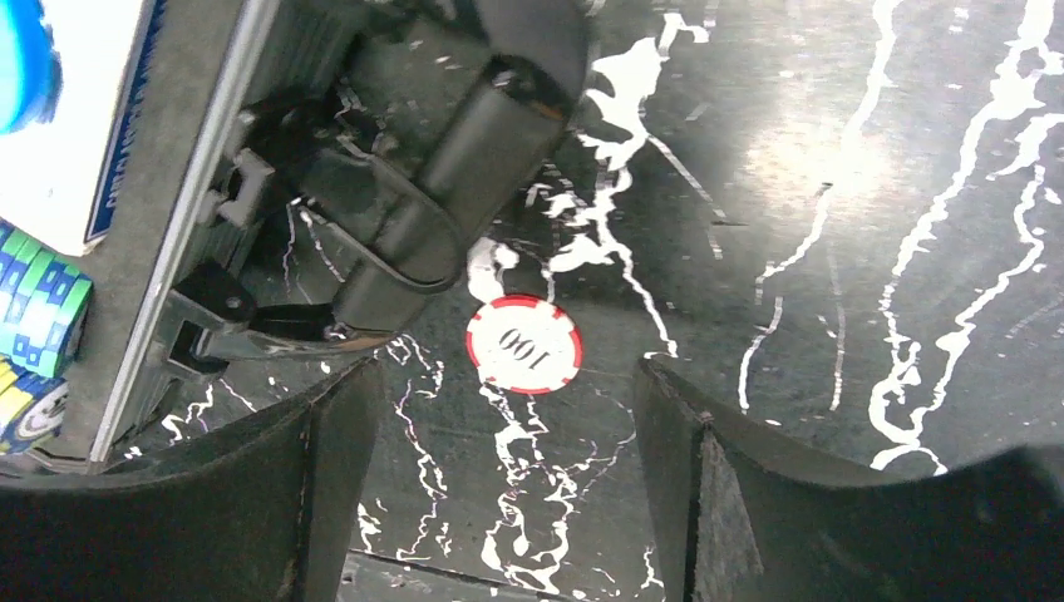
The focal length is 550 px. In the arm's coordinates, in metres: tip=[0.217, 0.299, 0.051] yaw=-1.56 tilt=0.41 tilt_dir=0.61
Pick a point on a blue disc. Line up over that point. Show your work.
Blue disc: pixel (28, 63)
Going straight down, the gripper lands at: (532, 307)
Gap right in the image ≈ -0.068 m
Gap up in the image ≈ 0.080 m
Image right, in the arm's axes = (cos(yaw), sin(yaw)) = (cos(-1.56), sin(-1.56)) = (0.011, -1.000)
Image up, in the arm's axes = (-sin(yaw), cos(yaw)) = (1.000, 0.011)
Move = gap right × image right + gap up × image up = -0.068 × (0.011, -1.000) + 0.080 × (1.000, 0.011) = (0.079, 0.069) m
New position = tip + move = (0.217, 0.299) + (0.079, 0.069) = (0.296, 0.368) m
Distance to move = √(0.079² + 0.069²) = 0.105 m
Lined up already (within 0.02 m)? 0.105 ≥ 0.02, so no
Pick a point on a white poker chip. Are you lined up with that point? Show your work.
White poker chip: pixel (522, 335)
Going straight down, the gripper lands at: (532, 307)
Gap right in the image ≈ -0.004 m
Gap up in the image ≈ -0.012 m
Image right, in the arm's axes = (cos(yaw), sin(yaw)) = (cos(-1.56), sin(-1.56)) = (0.011, -1.000)
Image up, in the arm's axes = (-sin(yaw), cos(yaw)) = (1.000, 0.011)
Move = gap right × image right + gap up × image up = -0.004 × (0.011, -1.000) + (-0.012) × (1.000, 0.011) = (-0.012, 0.004) m
New position = tip + move = (0.217, 0.299) + (-0.012, 0.004) = (0.205, 0.303) m
Distance to move = √((-0.012)² + 0.004²) = 0.013 m
Lined up (within 0.02 m)? 0.013 < 0.02, so yes
